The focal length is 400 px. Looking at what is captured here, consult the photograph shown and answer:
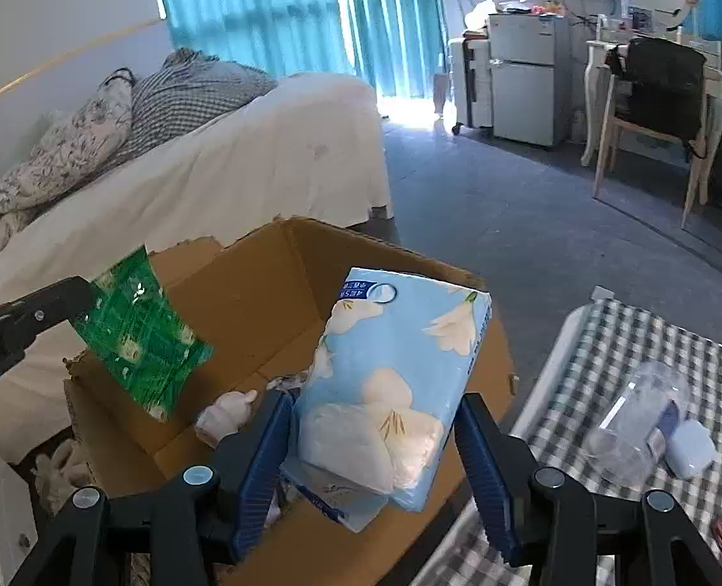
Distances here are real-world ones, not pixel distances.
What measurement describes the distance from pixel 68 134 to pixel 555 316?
5.257ft

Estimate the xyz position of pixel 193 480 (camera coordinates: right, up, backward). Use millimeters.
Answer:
(-35, -39, -70)

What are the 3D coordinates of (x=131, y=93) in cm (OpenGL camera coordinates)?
(-80.8, 69.8, -108.6)

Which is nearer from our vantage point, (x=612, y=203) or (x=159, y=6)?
(x=612, y=203)

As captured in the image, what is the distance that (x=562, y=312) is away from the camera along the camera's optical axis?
1.083 meters

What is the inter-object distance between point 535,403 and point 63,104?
246.0 centimetres

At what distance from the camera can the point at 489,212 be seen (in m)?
1.585

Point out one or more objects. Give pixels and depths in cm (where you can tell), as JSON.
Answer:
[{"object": "clear bottle", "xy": [635, 421]}, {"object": "open cardboard box", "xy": [311, 265], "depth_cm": 43.3}, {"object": "green packet", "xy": [140, 339], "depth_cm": 20.6}, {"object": "tissue pack", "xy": [393, 381], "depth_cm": 11.0}]

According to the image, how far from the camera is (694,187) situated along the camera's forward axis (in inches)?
46.29

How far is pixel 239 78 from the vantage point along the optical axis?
4.337 ft

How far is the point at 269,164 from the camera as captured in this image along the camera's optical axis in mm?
1116

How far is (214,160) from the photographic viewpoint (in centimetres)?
98.8

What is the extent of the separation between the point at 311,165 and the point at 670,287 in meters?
1.291

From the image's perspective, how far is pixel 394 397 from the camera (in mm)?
107

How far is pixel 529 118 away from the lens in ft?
6.628

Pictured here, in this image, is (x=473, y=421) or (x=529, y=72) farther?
(x=529, y=72)

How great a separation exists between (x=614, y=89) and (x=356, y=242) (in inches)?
60.66

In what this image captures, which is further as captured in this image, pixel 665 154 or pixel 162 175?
pixel 665 154
